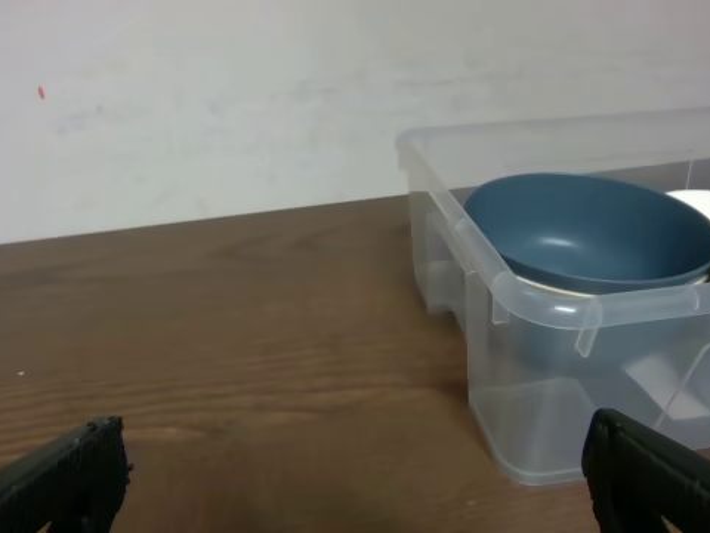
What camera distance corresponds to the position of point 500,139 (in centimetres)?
42.7

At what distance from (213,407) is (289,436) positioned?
2.40 inches

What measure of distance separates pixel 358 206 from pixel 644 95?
407 millimetres

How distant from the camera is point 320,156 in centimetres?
59.3

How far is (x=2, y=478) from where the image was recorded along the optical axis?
0.066m

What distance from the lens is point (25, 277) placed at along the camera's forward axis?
1.619 ft

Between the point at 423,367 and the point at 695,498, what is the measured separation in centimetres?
29.6

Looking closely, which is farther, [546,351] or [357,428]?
[357,428]

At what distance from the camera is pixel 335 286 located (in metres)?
0.458

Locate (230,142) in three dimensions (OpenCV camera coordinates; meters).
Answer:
(-0.148, -0.146, 0.564)

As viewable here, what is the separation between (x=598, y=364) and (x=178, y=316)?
340mm

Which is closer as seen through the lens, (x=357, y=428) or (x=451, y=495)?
(x=451, y=495)

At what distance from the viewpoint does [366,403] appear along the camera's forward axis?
1.083 ft

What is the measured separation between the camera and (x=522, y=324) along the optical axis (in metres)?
0.197

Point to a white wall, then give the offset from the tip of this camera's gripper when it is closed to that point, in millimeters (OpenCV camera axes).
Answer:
(164,102), offset (-209, -216, 434)

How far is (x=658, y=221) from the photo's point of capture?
36.2cm

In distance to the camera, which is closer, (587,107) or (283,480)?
(283,480)

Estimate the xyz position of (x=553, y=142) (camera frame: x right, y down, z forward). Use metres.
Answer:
(0.180, -0.112, 0.437)
